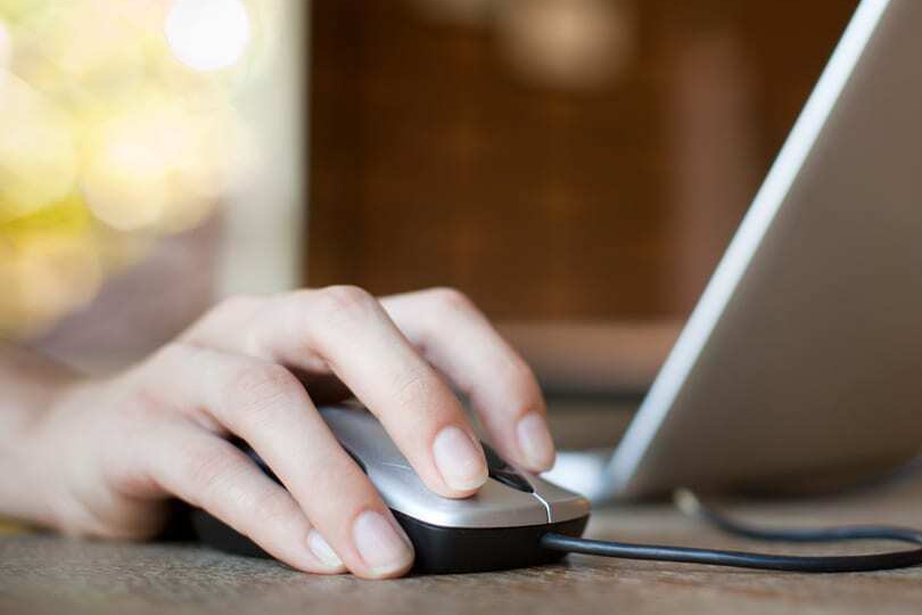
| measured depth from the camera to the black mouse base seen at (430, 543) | 42.1 cm |
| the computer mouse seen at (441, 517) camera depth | 41.7 cm |
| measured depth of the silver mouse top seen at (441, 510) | 41.7 cm |
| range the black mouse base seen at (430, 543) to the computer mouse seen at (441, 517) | 0.8 cm |
